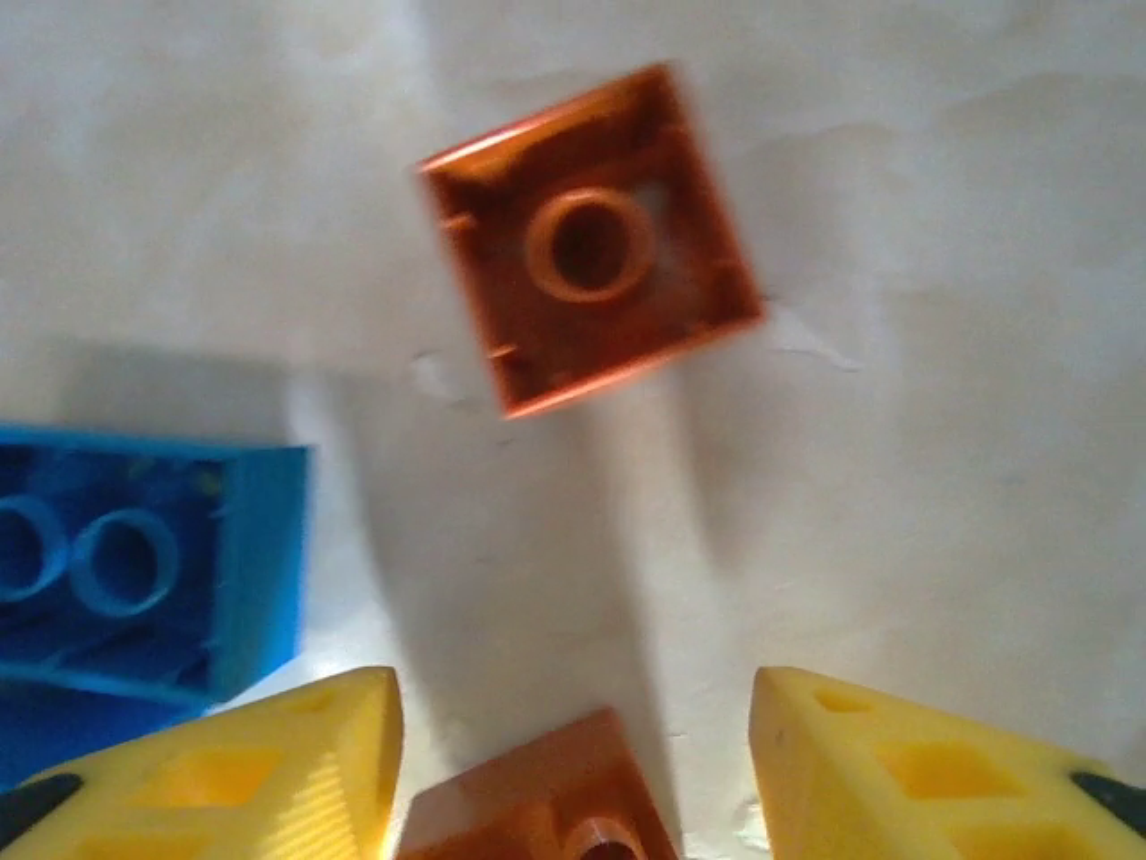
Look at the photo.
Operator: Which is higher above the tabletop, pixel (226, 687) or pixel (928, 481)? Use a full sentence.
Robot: The one that's higher is pixel (226, 687).
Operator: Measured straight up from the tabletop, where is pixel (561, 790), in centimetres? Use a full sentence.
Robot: Measured up from the tabletop, pixel (561, 790) is at 1.7 cm.
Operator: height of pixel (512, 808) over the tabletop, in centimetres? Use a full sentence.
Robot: Measured up from the tabletop, pixel (512, 808) is at 1.8 cm.
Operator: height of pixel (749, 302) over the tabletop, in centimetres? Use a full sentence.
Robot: Pixel (749, 302) is 2.2 cm above the tabletop.
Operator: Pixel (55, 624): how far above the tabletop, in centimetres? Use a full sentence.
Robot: Relative to the tabletop, the height of pixel (55, 624) is 1.7 cm.
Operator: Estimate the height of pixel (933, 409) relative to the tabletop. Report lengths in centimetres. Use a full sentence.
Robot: Pixel (933, 409) is 0.0 cm above the tabletop.
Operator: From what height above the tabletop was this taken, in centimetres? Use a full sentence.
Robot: The lens's height over the tabletop is 10.3 cm.
